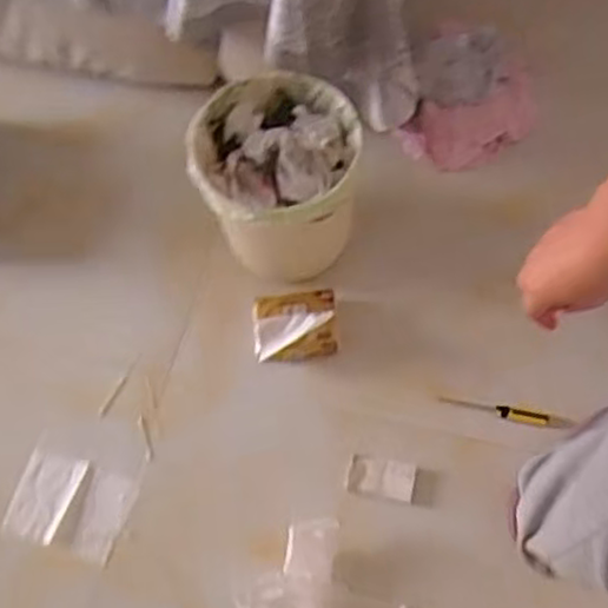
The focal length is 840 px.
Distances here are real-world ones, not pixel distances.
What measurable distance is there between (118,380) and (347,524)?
434mm

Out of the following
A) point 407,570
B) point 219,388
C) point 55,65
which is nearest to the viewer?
point 407,570

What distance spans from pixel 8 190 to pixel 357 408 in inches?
27.94

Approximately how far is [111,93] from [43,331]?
46.1cm

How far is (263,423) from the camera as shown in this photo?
1.29 metres

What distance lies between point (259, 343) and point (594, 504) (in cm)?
70.1

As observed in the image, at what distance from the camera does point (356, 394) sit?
129.8 centimetres

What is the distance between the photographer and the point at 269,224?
3.939ft

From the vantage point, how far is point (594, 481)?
2.376 feet

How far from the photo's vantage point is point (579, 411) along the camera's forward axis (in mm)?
1263

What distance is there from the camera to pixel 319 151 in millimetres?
1204

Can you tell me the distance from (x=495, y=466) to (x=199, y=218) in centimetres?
66.2

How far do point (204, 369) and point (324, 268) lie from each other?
0.836 ft

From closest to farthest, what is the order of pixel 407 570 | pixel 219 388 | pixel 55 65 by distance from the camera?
1. pixel 407 570
2. pixel 219 388
3. pixel 55 65

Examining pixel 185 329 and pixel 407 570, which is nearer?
pixel 407 570

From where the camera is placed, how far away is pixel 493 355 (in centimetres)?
131.0

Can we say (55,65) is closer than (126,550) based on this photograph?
No

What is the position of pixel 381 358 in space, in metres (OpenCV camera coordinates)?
(0.122, 0.087, 1.318)

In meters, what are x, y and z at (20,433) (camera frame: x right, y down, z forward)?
(-0.442, 0.203, 1.333)

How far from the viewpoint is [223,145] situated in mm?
1288

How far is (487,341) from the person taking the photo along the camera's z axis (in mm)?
1320

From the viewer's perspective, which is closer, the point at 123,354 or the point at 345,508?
the point at 345,508

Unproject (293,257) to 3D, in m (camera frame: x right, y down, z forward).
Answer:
(-0.015, -0.073, 1.344)
